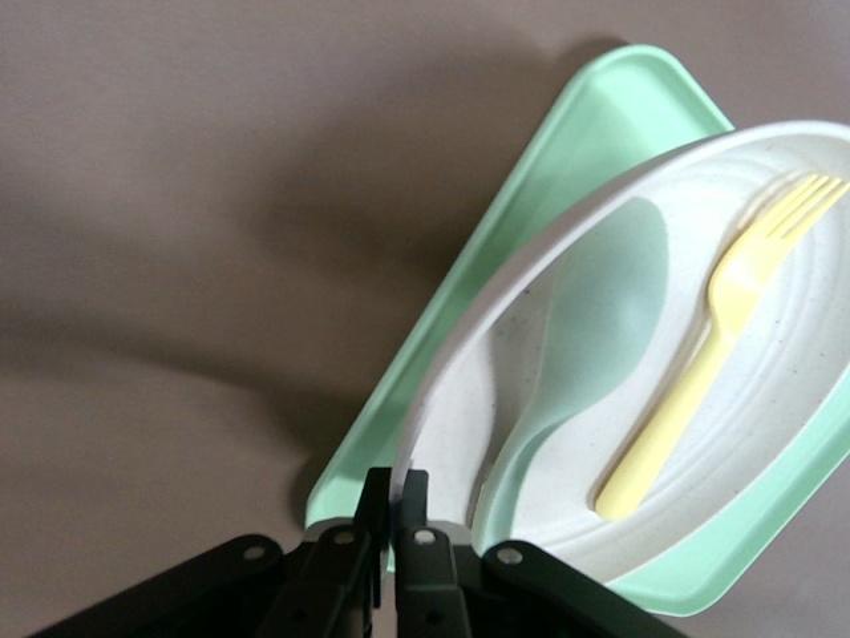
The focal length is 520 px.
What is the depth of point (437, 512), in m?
0.170
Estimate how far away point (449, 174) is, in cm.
19.9
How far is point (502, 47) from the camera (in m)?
0.186
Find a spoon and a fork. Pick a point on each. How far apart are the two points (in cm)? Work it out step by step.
Spoon: at (606, 305), depth: about 14.7 cm
Fork: at (745, 269), depth: about 16.6 cm
Offset in the image plane: about 5.4 cm
Depth offset = 16.6 - 14.7 = 1.9 cm
Straight-line distance = sqrt(offset in the image plane^2 + depth offset^2) = sqrt(5.4^2 + 1.9^2) = 5.7 cm
